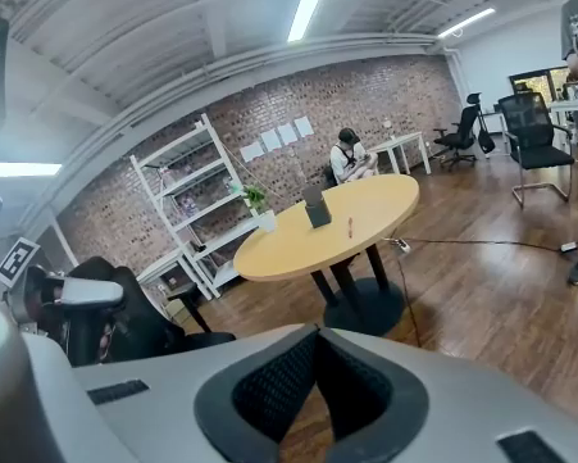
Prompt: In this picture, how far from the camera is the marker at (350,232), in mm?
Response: About 587 mm.

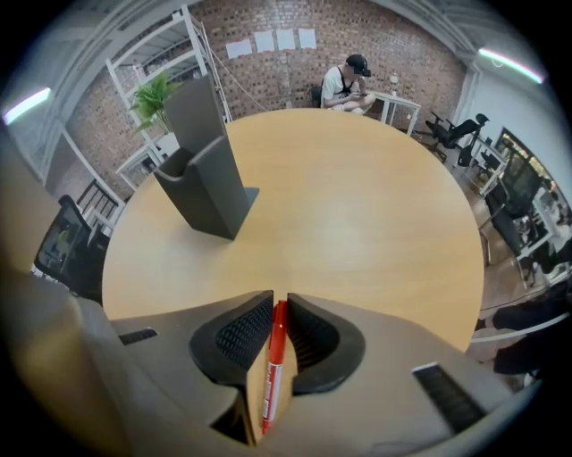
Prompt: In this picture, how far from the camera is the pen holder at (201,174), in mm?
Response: About 100 mm.

